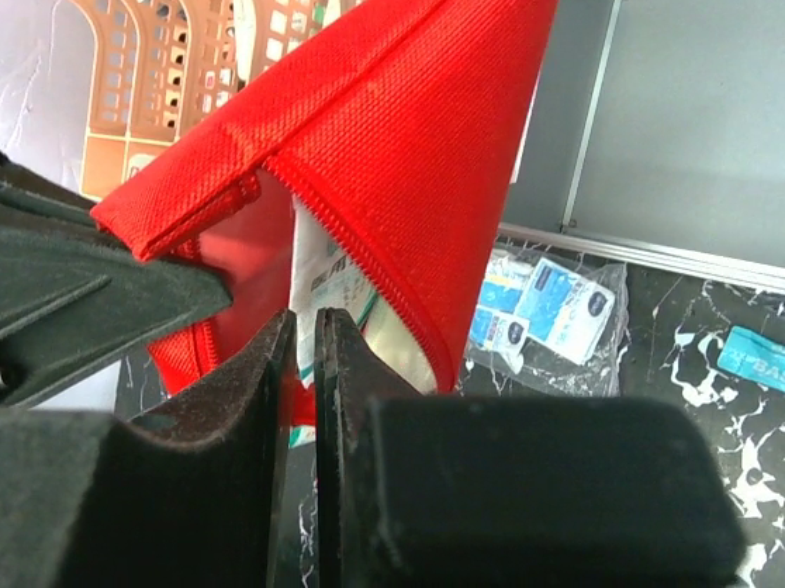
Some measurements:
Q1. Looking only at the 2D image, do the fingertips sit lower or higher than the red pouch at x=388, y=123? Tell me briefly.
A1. In the 2D image, the fingertips appear lower than the red pouch at x=388, y=123.

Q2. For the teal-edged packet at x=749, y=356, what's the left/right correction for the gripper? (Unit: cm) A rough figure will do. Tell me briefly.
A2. About 22cm to the right, I think.

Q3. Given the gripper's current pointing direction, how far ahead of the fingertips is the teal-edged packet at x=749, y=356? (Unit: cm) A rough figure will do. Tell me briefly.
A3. 5cm or so.

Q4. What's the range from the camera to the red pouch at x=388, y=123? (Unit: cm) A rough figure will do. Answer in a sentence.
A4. I'd say 14cm.

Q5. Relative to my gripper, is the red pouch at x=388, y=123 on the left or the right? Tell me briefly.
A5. Right, I think.

